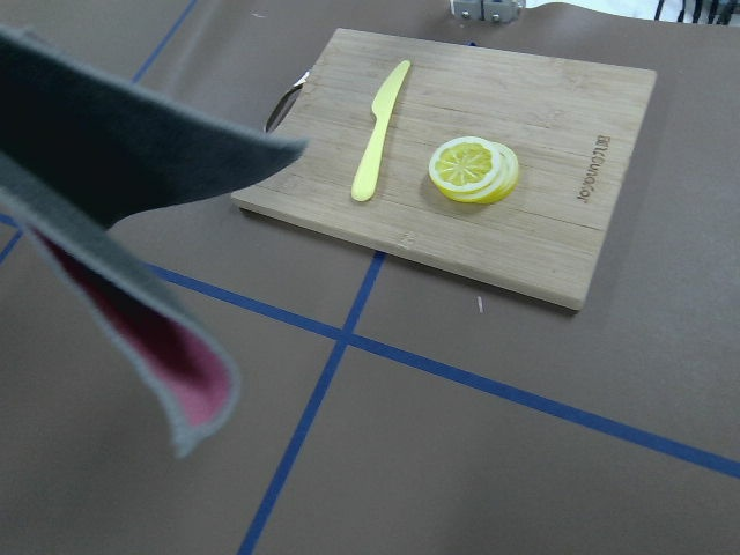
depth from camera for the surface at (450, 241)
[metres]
0.434 m

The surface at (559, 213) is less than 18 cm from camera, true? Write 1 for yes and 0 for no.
0

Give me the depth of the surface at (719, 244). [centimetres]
39.8 cm

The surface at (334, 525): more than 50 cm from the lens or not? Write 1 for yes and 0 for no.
0

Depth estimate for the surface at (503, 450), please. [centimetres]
36.5 cm

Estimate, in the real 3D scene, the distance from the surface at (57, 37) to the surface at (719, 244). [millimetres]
840 mm

